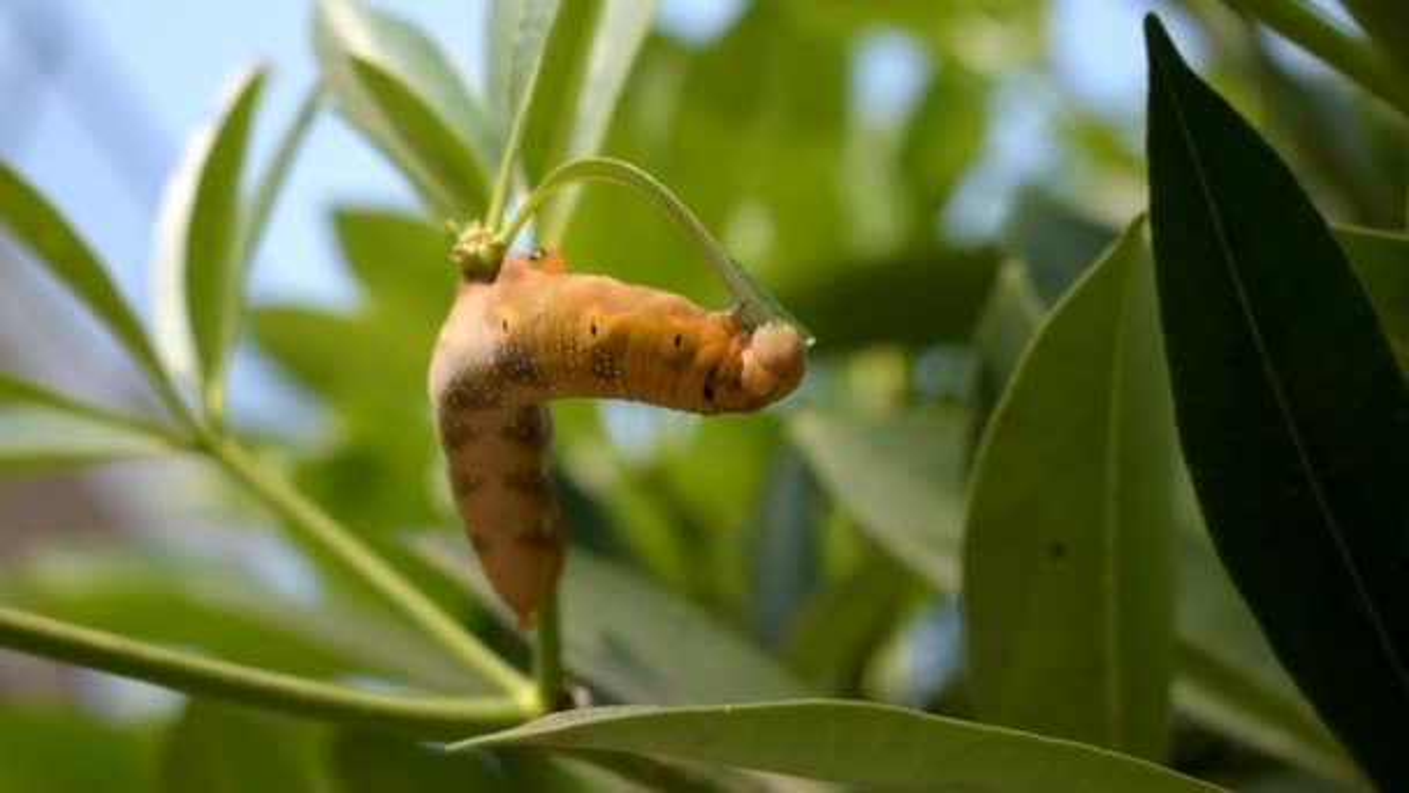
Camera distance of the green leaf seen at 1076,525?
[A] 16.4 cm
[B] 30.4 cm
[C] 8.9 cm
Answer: [B] 30.4 cm
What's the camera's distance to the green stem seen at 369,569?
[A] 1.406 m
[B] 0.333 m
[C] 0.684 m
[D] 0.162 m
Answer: [B] 0.333 m
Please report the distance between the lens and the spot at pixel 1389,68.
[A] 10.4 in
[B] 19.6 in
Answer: [A] 10.4 in
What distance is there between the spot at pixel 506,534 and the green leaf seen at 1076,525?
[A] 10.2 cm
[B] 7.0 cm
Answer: [B] 7.0 cm
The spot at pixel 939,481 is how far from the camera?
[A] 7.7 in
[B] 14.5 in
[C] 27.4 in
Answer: [B] 14.5 in
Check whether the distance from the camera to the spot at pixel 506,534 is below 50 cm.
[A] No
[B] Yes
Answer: [B] Yes
